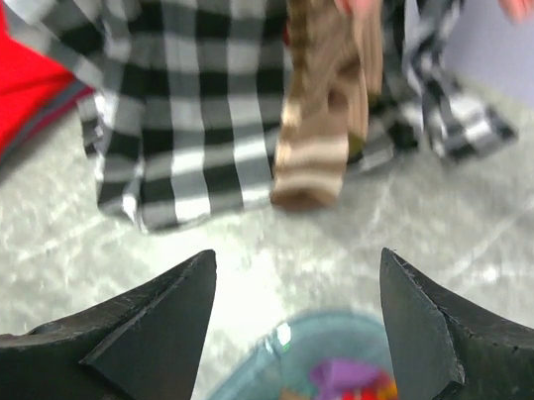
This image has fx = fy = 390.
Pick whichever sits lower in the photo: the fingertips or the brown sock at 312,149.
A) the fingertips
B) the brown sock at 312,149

A

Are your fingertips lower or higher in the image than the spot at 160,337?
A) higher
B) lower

A

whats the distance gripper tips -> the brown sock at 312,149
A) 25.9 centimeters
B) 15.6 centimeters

A

